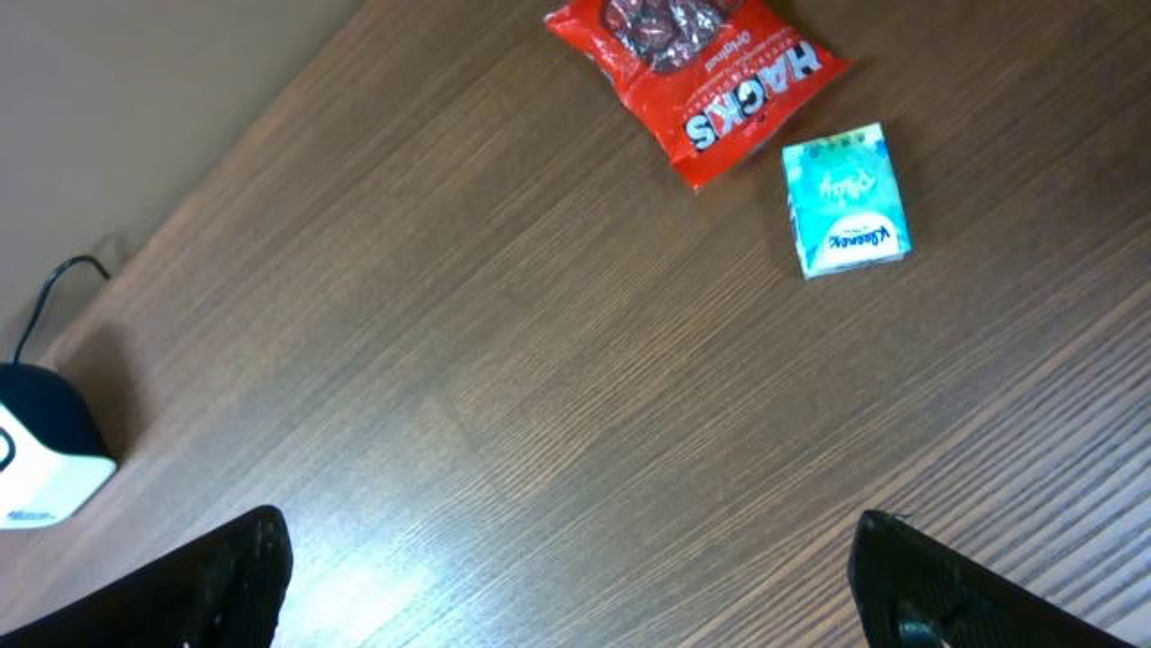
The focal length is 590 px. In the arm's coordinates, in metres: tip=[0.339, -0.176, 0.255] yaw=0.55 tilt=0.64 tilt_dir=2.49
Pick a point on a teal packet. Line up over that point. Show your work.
Teal packet: at (849, 222)
Spot straight below the gripper: (688, 448)
Error right in the image ~ 0.093 m
Error up in the image ~ 0.123 m
Image right, in the arm's axes = (cos(yaw), sin(yaw)) = (cos(0.55), sin(0.55)) = (0.853, 0.523)
Image up, in the arm's axes = (-sin(yaw), cos(yaw)) = (-0.523, 0.853)
Move = error right * image right + error up * image up = 0.093 * (0.853, 0.523) + 0.123 * (-0.523, 0.853) = (0.015, 0.154) m
New position = tip + move = (0.339, -0.176) + (0.015, 0.154) = (0.354, -0.022) m
Length of the move = sqrt(0.015**2 + 0.154**2) = 0.155 m
Lined up before the move (within 0.02 m)? 0.155 >= 0.02, so no
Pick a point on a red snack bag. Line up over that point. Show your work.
Red snack bag: at (713, 69)
Spot straight below the gripper: (688, 448)
Error right in the image ~ 0.024 m
Error up in the image ~ 0.223 m
Image right, in the arm's axes = (cos(yaw), sin(yaw)) = (cos(0.55), sin(0.55)) = (0.853, 0.523)
Image up, in the arm's axes = (-sin(yaw), cos(yaw)) = (-0.523, 0.853)
Move = error right * image right + error up * image up = 0.024 * (0.853, 0.523) + 0.223 * (-0.523, 0.853) = (-0.096, 0.203) m
New position = tip + move = (0.339, -0.176) + (-0.096, 0.203) = (0.243, 0.027) m
Length of the move = sqrt((-0.096)**2 + 0.203**2) = 0.225 m
Lined up before the move (within 0.02 m)? 0.225 >= 0.02, so no
